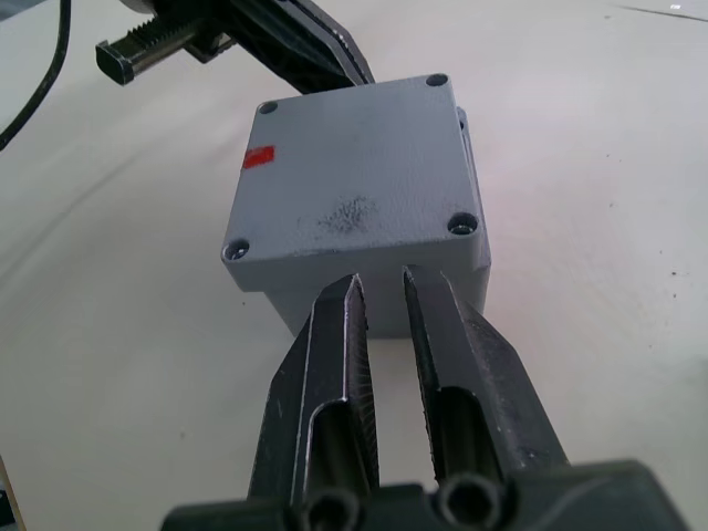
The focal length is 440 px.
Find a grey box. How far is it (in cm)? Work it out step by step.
Pixel: (357, 183)
Edge pixels: (225, 237), (479, 195)
Size in pixels = √((479 - 225)² + (237 - 195)²) = 257 px
Actual size ≈ 6.5 cm
Distance from the camera = focal length × actual size / size in pixels = 440 × 6.5 / 257 = 11.1 cm
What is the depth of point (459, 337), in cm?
7.0
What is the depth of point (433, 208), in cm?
10.6
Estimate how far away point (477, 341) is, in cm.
7.1
